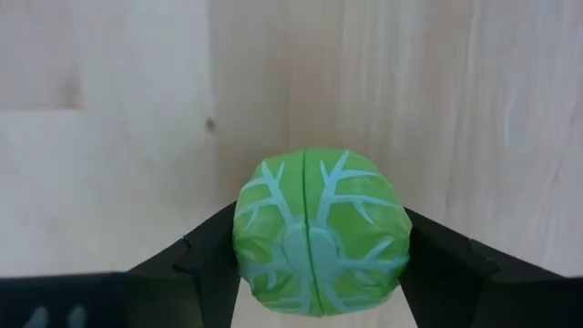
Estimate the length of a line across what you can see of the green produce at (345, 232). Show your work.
Physical span ≈ 4.8 cm
Edges: (232, 232), (410, 232)
Apparent span = 410 − 232 = 178 px
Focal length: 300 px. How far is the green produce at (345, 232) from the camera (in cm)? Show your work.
Depth = focal length × physical span ÷ apparent span = 300 × 4.8 ÷ 178 = 8.1 cm
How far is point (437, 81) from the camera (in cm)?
10.8
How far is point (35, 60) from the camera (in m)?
0.101
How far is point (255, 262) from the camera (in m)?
0.078
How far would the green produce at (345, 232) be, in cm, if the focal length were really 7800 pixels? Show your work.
Depth = focal length × physical span ÷ apparent span = 7800 × 4.8 ÷ 178 = 210.3 cm
